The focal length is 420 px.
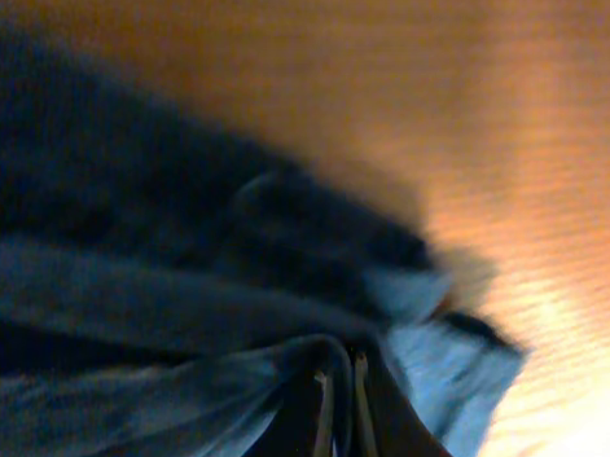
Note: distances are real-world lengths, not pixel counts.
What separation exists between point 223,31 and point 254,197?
0.111ft

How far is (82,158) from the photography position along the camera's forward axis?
0.083m

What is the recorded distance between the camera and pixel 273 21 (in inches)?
3.32

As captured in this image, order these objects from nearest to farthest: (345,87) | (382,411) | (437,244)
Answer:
(382,411) → (345,87) → (437,244)

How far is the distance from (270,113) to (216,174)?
0.017 m

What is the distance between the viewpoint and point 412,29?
0.093 meters

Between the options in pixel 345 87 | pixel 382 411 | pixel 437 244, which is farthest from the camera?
pixel 437 244

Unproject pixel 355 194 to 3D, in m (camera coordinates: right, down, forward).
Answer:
(0.013, -0.008, 0.104)

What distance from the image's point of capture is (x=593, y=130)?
12.0cm

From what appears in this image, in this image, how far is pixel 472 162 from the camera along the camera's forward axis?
0.364 ft

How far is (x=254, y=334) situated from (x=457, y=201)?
0.216 feet

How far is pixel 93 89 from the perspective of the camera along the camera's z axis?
7.8cm

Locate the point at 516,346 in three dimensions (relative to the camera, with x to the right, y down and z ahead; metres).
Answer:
(0.077, 0.043, 0.147)

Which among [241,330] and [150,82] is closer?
[150,82]

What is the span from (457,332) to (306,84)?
92mm

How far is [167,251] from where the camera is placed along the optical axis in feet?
0.313

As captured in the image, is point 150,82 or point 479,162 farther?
point 479,162

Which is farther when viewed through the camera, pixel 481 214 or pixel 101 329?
pixel 481 214

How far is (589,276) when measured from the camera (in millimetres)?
146

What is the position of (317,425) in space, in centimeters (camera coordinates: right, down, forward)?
(0.2, 2.9, 6.1)

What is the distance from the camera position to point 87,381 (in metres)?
0.101

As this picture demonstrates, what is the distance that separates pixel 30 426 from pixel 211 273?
0.175 ft
